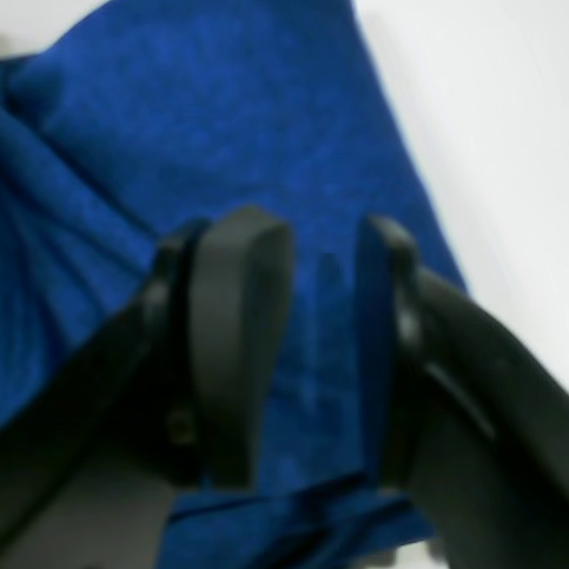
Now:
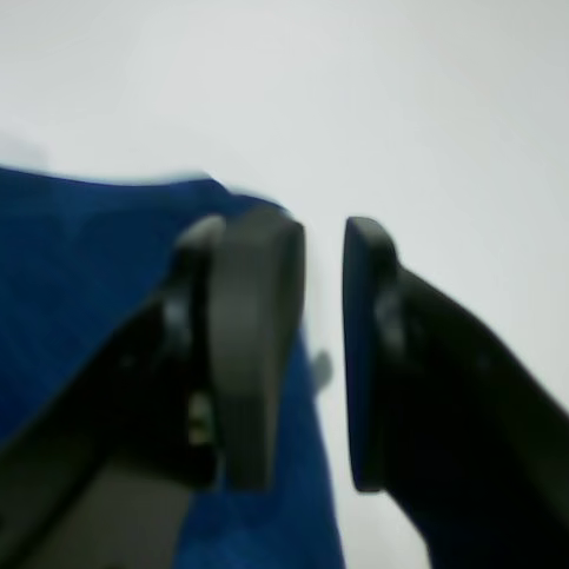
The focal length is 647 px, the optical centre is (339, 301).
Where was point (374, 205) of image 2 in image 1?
out of view
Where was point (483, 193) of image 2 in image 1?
out of view
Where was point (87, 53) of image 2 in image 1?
out of view
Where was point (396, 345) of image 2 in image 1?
on the gripper
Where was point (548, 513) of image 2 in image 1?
on the gripper
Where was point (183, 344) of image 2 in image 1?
on the gripper
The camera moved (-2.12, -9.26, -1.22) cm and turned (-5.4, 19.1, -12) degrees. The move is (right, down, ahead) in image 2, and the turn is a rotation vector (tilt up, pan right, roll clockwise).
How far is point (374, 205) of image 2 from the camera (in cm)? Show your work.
In image 1: out of view, so can't triangulate
Estimated depth ≈ 21.2 cm
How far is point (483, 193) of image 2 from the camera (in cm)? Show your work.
In image 1: out of view, so can't triangulate
Estimated depth ≈ 21.9 cm
